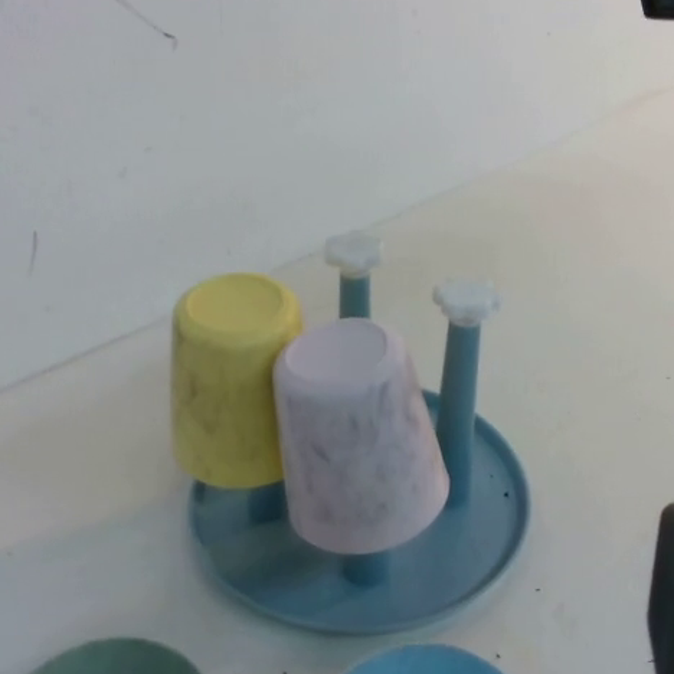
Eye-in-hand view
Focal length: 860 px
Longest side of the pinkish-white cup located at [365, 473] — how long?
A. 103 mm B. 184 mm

A.

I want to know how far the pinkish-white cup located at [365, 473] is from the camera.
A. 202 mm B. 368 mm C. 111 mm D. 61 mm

B.

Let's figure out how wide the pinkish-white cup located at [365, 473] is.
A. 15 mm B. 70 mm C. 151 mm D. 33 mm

B.

